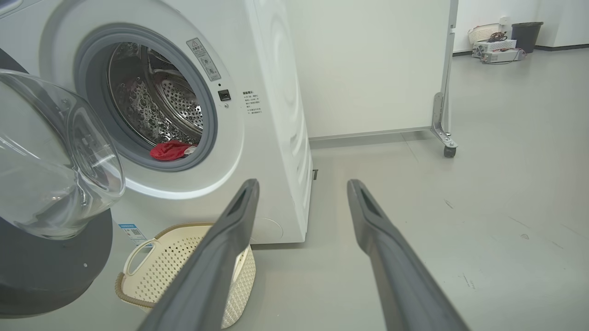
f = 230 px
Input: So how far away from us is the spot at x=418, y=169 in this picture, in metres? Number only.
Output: 0.919
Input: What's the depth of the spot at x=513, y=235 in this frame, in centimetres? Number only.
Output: 59.7
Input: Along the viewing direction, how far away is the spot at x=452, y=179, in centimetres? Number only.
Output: 83.4
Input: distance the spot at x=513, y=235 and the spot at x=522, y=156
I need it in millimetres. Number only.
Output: 479
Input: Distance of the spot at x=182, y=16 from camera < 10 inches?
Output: nope
